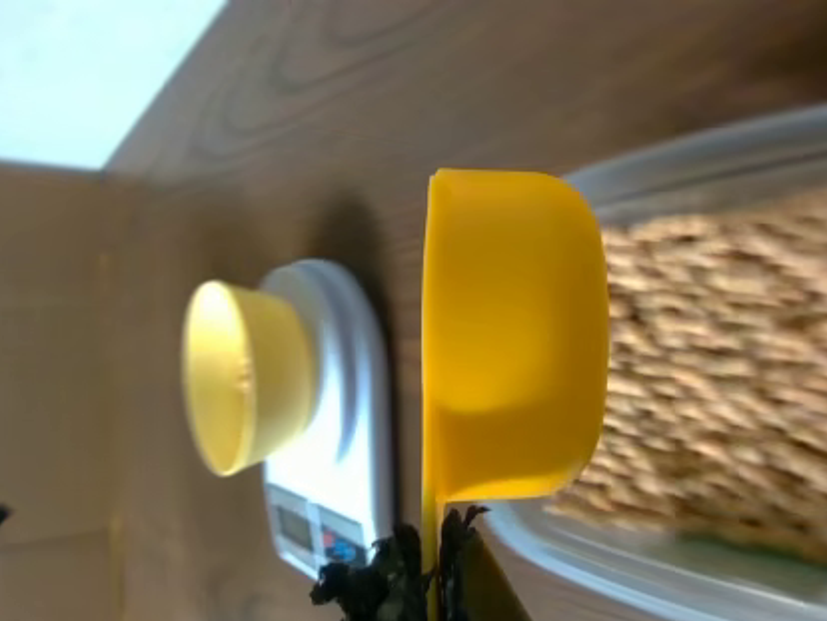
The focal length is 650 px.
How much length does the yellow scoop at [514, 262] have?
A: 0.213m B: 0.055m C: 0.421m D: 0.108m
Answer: B
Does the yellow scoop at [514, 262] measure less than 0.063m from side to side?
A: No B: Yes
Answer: B
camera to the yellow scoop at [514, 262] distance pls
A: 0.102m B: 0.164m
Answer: A
